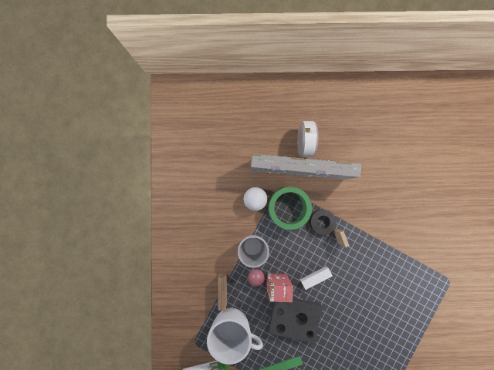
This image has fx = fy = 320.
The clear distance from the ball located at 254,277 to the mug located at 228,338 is 7.1 cm.
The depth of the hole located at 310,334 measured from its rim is 1.7 cm.
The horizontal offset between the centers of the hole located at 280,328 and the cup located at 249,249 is 20.3 cm.
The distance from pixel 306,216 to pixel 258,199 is 12.0 cm.
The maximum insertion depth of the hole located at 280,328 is 1.7 cm.
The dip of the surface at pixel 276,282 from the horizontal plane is 89 deg.
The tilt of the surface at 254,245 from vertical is 90 deg.
